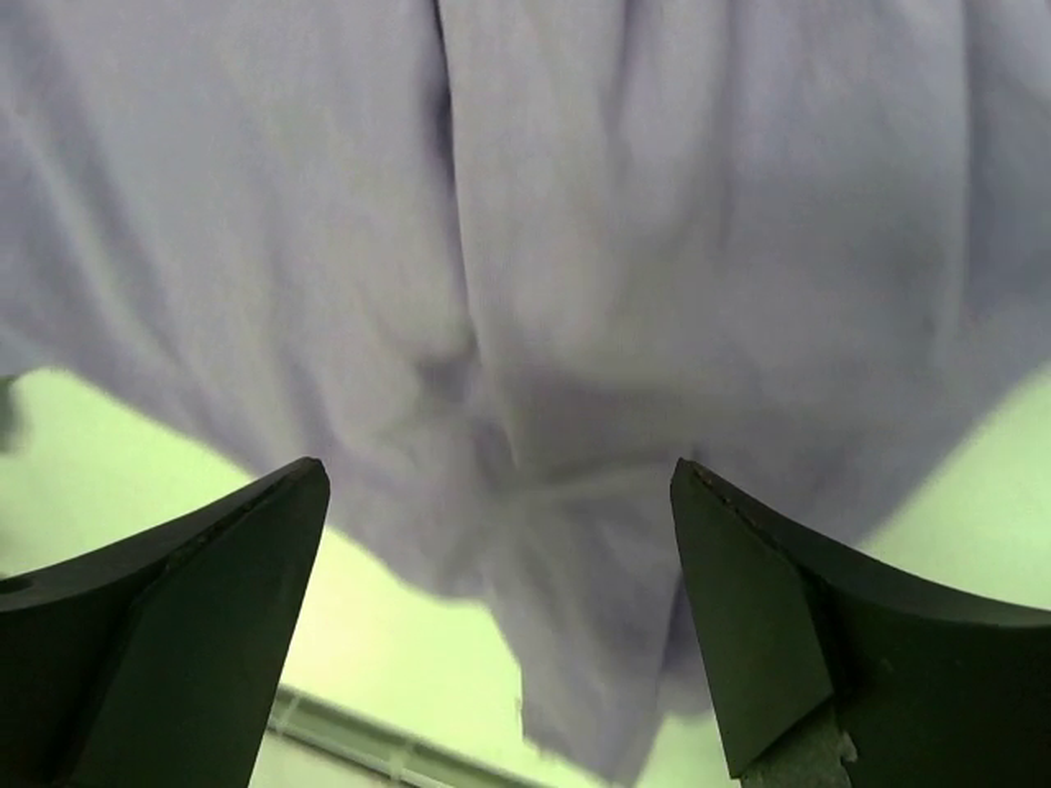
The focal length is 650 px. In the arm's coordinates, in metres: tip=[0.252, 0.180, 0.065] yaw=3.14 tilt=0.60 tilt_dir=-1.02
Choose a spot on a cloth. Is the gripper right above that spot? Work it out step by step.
Cloth: pixel (495, 258)
Spot straight below the gripper: (567, 394)
Offset right in the picture ≈ -0.022 m
Offset up in the picture ≈ 0.040 m
Picture right, in the arm's axes = (cos(yaw), sin(yaw)) = (cos(3.14), sin(3.14)) = (-1.000, 0.002)
Picture up, in the arm's axes = (-sin(yaw), cos(yaw)) = (-0.002, -1.000)
Move = offset right × picture right + offset up × picture up = -0.022 × (-1.000, 0.002) + 0.040 × (-0.002, -1.000) = (0.022, -0.040) m
Goal = tip + move = (0.252, 0.180) + (0.022, -0.040) = (0.274, 0.140) m
Length of the move = √(0.022² + (-0.040)²) = 0.046 m
Lined up (within 0.02 m)? 0.046 ≥ 0.02, so no
